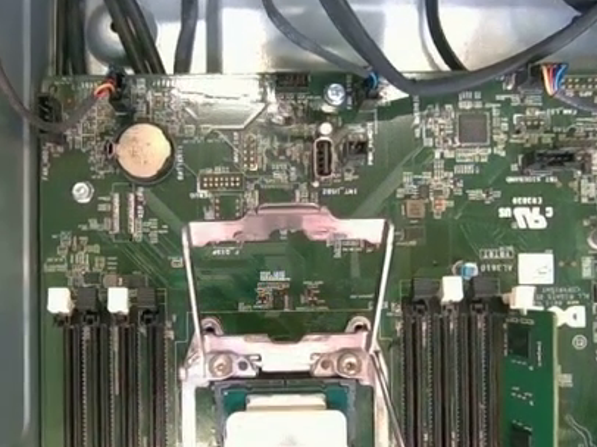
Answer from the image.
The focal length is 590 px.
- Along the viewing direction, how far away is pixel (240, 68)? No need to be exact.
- About 24 cm
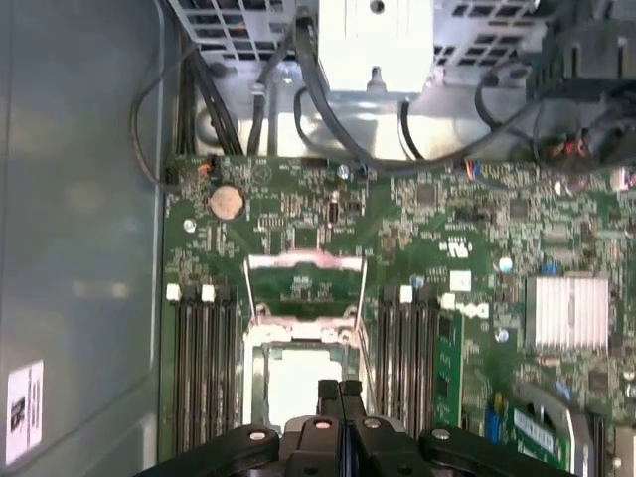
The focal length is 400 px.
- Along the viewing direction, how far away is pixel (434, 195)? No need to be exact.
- About 24 cm
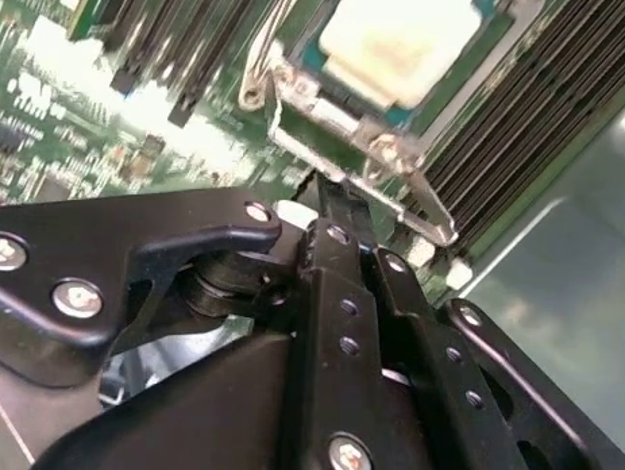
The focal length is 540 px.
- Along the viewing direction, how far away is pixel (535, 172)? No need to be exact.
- About 21 cm
